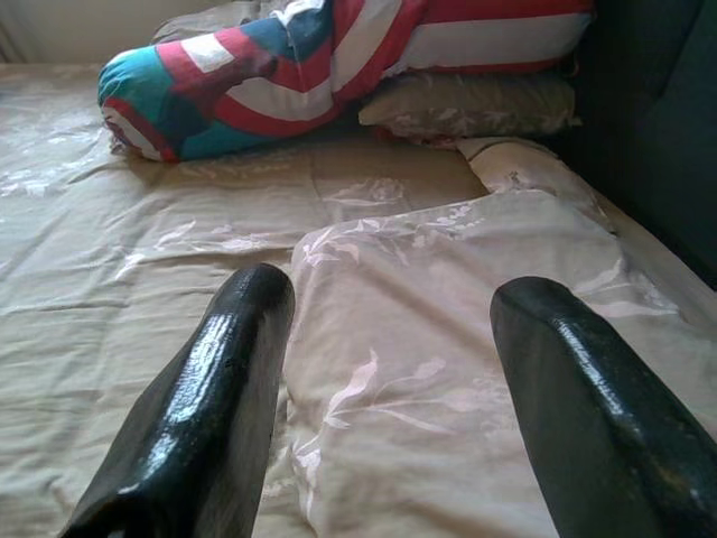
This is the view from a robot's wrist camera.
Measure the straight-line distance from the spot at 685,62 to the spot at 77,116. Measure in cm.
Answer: 116 centimetres
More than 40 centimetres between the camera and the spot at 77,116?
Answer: Yes.
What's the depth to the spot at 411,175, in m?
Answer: 0.85 metres, roughly.
